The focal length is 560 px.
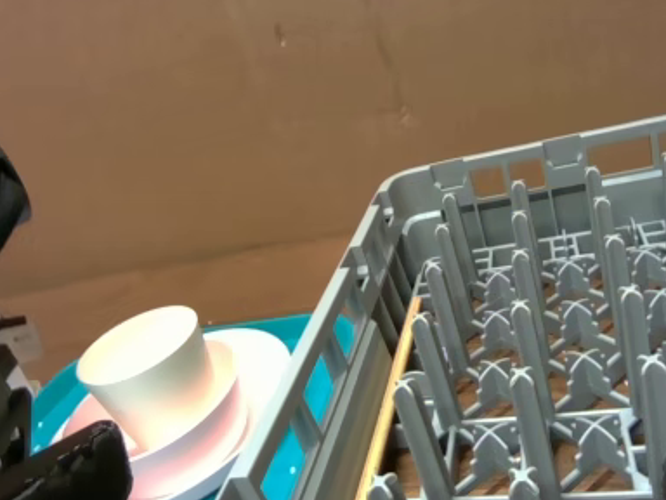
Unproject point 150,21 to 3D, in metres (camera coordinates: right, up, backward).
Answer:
(-0.192, 0.242, -0.615)

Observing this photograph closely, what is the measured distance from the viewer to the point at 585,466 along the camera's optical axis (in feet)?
0.870

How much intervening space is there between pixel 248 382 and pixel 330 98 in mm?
320

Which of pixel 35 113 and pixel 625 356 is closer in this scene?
pixel 625 356

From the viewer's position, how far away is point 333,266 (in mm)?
603

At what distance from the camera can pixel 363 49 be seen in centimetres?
56.1

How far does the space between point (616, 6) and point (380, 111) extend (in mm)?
243

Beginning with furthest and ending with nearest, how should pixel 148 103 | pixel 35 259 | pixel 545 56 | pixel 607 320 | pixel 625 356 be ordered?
1. pixel 35 259
2. pixel 148 103
3. pixel 545 56
4. pixel 607 320
5. pixel 625 356

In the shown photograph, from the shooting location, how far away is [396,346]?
0.398m

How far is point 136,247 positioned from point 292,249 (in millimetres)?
230

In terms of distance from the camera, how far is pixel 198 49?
614 mm

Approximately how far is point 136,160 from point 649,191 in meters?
0.569

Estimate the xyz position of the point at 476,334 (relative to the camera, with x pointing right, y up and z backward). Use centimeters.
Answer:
(10.4, -6.1, -40.1)

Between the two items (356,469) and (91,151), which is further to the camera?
(91,151)

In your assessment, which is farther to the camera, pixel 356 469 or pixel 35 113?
pixel 35 113

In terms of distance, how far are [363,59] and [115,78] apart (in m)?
0.291

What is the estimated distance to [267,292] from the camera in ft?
1.975

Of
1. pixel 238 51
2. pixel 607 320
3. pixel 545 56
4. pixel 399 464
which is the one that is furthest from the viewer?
pixel 238 51

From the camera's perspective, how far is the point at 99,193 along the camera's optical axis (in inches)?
29.53

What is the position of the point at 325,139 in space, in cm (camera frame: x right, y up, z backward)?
(-0.7, 12.1, -62.1)

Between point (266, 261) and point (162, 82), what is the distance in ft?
0.756

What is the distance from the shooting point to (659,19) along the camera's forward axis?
46.9 cm

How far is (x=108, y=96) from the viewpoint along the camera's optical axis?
2.219 feet
